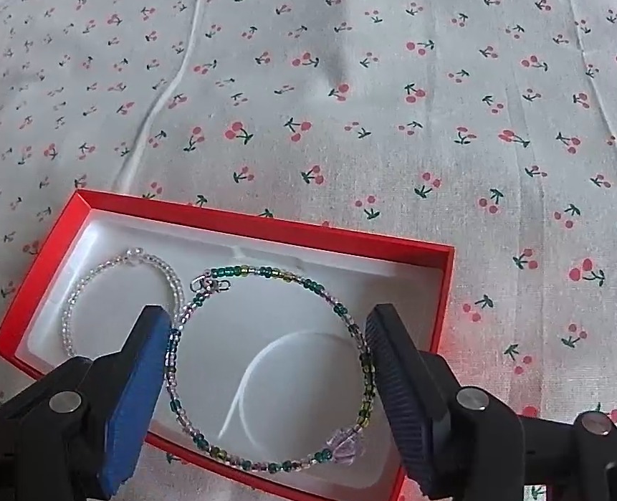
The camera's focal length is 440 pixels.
### Does the camera see the spot at pixel (448, 398) at a greater distance than the spot at pixel (297, 249)?
(1) Yes
(2) No
(2)

### Can you measure the spot at pixel (378, 471) to the spot at pixel (297, 249)?
(1) 45 millimeters
(2) 11 millimeters
(3) 89 millimeters
(4) 22 millimeters
(3)

### For the log: distance between the spot at pixel (422, 42) and the spot at pixel (133, 67)?
(1) 232 millimeters
(2) 115 millimeters
(3) 29 millimeters
(4) 57 millimeters
(1)

### I'm checking: the spot at pixel (274, 398) further than 290 millimeters from the camera?
(1) No
(2) Yes
(1)

